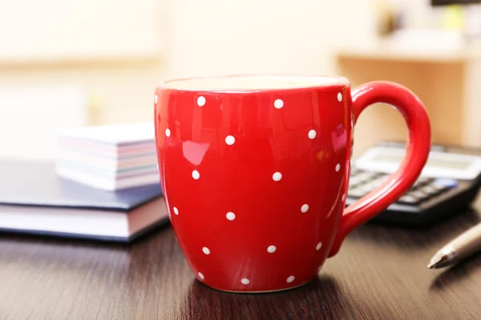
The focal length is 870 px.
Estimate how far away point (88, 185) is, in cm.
50.3
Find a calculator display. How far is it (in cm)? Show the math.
Pixel: (429, 162)
Edge pixels: (373, 158), (469, 165)
Apparent size = √((469 − 373)² + (165 − 158)²) = 96 px
Actual size ≈ 6.2 cm
Distance = focal length × actual size / apparent size = 870 × 6.2 / 96 = 56.2 cm
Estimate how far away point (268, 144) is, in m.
0.369
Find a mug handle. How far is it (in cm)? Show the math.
Pixel: (405, 167)
Edge pixels: (333, 255), (406, 89)
Apparent size = √((406 − 333)² + (255 − 89)²) = 181 px
Actual size ≈ 8.5 cm
Distance = focal length × actual size / apparent size = 870 × 8.5 / 181 = 40.9 cm
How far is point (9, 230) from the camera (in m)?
0.482
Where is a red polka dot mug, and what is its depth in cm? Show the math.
Pixel: (269, 171)
Edge pixels: (168, 207), (428, 118)
Apparent size = √((428 − 168)² + (207 − 118)²) = 275 px
Actual size ≈ 12.1 cm
Distance = focal length × actual size / apparent size = 870 × 12.1 / 275 = 38.3 cm
